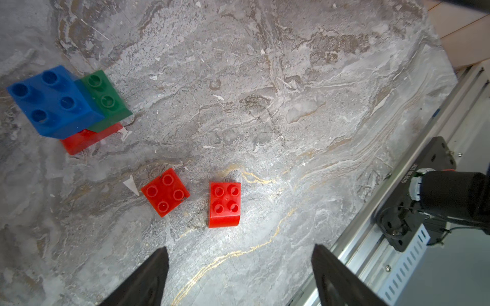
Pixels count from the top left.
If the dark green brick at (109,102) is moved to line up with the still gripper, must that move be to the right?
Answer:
Yes.
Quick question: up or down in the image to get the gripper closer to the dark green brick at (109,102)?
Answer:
Up.
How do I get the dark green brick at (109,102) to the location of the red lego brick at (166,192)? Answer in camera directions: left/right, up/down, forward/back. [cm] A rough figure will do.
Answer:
Right by 3 centimeters; down by 7 centimeters; forward by 3 centimeters.
